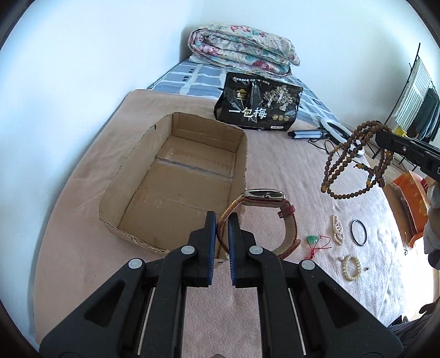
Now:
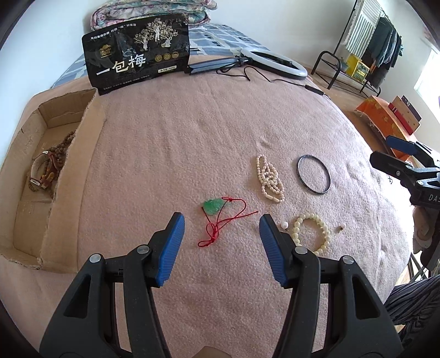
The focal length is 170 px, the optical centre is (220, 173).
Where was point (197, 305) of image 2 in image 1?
hidden
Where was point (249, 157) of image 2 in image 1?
[329, 214]
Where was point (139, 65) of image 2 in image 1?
[261, 117]
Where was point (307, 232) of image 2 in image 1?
[350, 265]
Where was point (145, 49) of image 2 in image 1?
[268, 106]
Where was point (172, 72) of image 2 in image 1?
[278, 130]
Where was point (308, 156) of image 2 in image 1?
[358, 220]
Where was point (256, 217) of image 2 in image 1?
[330, 250]
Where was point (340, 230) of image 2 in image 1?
[366, 270]
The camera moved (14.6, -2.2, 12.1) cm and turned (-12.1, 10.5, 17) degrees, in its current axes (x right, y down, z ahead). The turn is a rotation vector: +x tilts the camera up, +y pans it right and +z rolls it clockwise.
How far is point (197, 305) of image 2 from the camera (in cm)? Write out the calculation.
Same point in image 1: hidden, so can't triangulate
Depth ≈ 12.8 cm
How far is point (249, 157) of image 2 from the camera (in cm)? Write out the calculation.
Same point in image 1: (329, 214)
Lens distortion: too large to triangulate
Depth ≈ 23.6 cm
